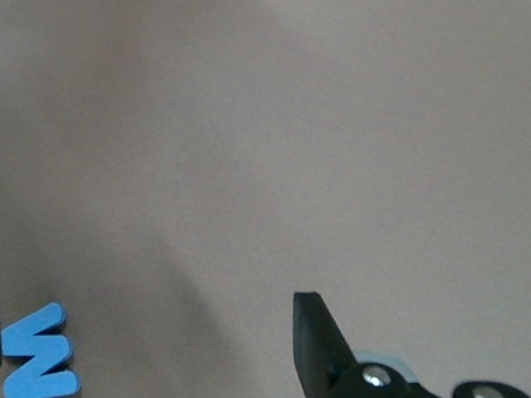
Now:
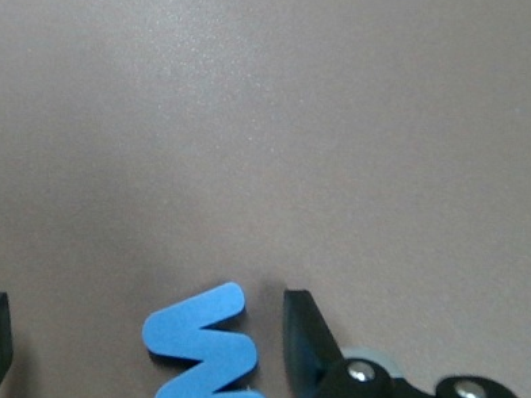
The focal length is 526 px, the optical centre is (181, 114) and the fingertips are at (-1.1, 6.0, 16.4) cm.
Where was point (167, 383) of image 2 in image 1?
[12, 373]
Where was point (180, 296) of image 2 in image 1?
[21, 315]
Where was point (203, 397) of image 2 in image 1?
[34, 379]
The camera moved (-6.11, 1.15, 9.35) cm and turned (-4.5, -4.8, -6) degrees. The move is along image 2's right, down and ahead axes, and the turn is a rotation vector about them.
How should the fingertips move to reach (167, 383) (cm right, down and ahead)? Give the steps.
In image 1: (12, 373)
Lens distortion: small
With the camera's turn undone = (12, 373) rotated by (4.5, 4.8, 6) degrees = (42, 303)
Shift in x = 42 - 167 = -125 px
Pixels from centre = 42 - 181 = -139 px
Depth = (focal length * move right - pixels from centre * move ahead) / shift = (526 * (-6.11) - (-139) * 9.35) / (-125) = (-3213.86 - (-1299.65)) / (-125) = -1914.21 / (-125) = 15.3 cm
Right of the camera = (x - centre x) * depth / focal length = (167 - 181) * 15.3 / 526 = -0.4 cm
Down from the camera = (y - centre y) * depth / focal length = (383 - 114) * 15.3 / 526 = 7.8 cm
Offset = (right, down, depth) - fingertips = (-0.4, 7.8, 15.3) - (-1.1, 6.0, 16.4) = (0.7, 1.8, -1.1) cm
Between the fingers? no
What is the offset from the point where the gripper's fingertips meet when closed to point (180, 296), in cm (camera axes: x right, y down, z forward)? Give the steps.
In image 1: (21, 315)
Lens distortion: small
With the camera's turn undone = (21, 315) rotated by (4.5, 4.8, 6) degrees = (54, 251)
Shift in x = 54 - 180 = -126 px
Pixels from centre = 54 - 181 = -127 px
Depth = (focal length * move right - pixels from centre * move ahead) / shift = (526 * (-6.11) - (-127) * 9.35) / (-126) = (-3213.86 - (-1187.45)) / (-126) = -2026.41 / (-126) = 16.1 cm
Right of the camera = (x - centre x) * depth / focal length = (180 - 181) * 16.1 / 526 = 0.0 cm
Down from the camera = (y - centre y) * depth / focal length = (296 - 114) * 16.1 / 526 = 5.6 cm
Offset = (right, down, depth) - fingertips = (0.0, 5.6, 16.1) - (-1.1, 6.0, 16.4) = (1.1, -0.4, -0.3) cm
Between the fingers? yes
